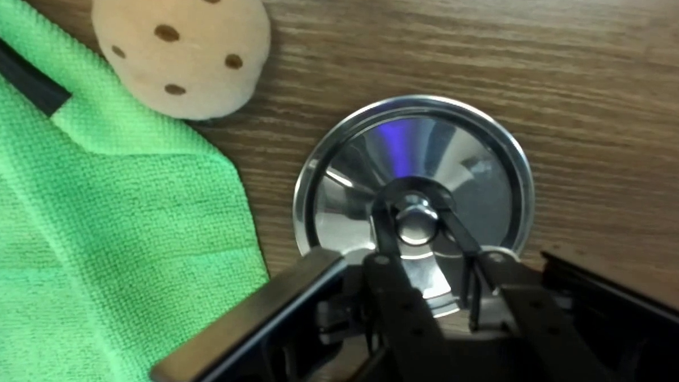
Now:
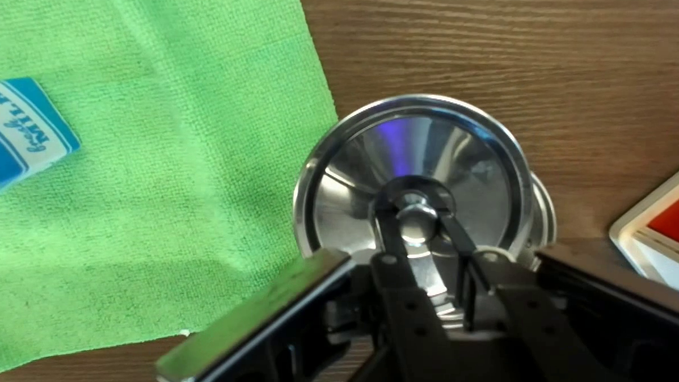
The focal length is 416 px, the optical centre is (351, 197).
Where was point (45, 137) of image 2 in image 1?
out of view
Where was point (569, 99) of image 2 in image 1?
hidden
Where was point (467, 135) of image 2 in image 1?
moved
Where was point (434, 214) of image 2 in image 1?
moved
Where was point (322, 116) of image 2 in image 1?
hidden
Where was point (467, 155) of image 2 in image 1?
moved
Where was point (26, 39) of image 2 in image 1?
out of view
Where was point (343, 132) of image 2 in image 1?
moved
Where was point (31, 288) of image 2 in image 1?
out of view
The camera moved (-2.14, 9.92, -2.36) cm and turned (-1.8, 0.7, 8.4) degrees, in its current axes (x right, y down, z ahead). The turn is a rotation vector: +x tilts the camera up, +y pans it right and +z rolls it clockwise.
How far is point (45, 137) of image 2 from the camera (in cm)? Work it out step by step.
In image 1: out of view, so can't triangulate
Depth: about 18.7 cm
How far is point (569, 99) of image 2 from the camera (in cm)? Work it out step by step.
In image 1: hidden, so can't triangulate
Depth: about 22.3 cm
